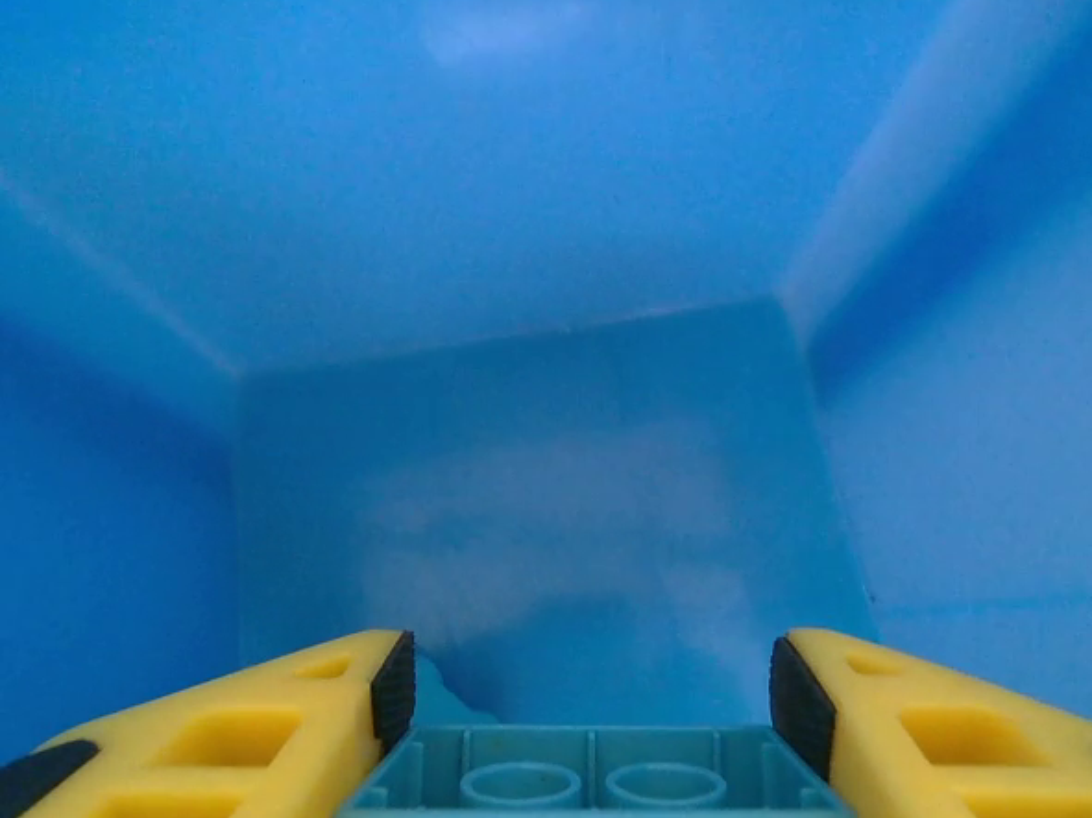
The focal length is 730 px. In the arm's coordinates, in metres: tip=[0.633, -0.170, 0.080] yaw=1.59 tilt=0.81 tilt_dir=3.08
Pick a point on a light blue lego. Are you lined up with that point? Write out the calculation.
Light blue lego: pixel (592, 785)
Spot straight below the gripper: (573, 668)
Offset right in the image ≈ 0.000 m
Offset up in the image ≈ -0.013 m
Image right, in the arm's axes = (cos(yaw), sin(yaw)) = (cos(1.59), sin(1.59)) = (-0.019, 1.000)
Image up, in the arm's axes = (-sin(yaw), cos(yaw)) = (-1.000, -0.019)
Move = offset right × image right + offset up × image up = 0.000 × (-0.019, 1.000) + (-0.013) × (-1.000, -0.019) = (0.013, 0.000) m
Target = tip + move = (0.633, -0.170) + (0.013, 0.000) = (0.646, -0.170) m
Distance to move = √(0.013² + 0.000²) = 0.013 m
Lined up (within 0.02 m)? 0.013 < 0.02, so yes
